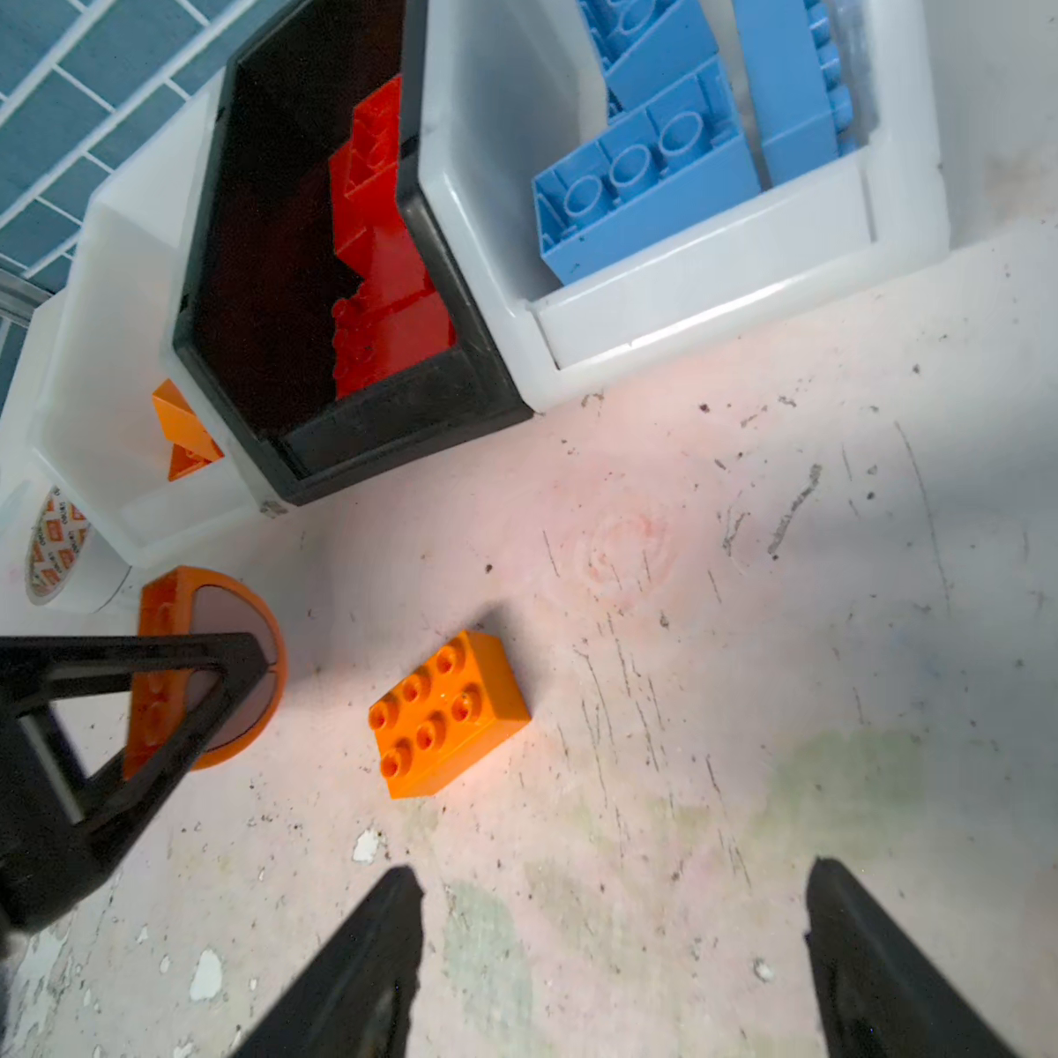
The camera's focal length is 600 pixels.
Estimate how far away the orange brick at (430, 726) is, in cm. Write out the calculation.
Actual size ~ 5.2 cm
Endpoints: (380, 765), (509, 666)
Size in the image = sqrt((509 - 380)**2 + (765 - 666)**2) = 163 px
Depth = focal length * actual size / size in the image = 600 * 5.2 / 163 = 19.1 cm
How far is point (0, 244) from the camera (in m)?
0.560
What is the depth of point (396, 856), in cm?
21.4
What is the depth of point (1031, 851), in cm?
13.0
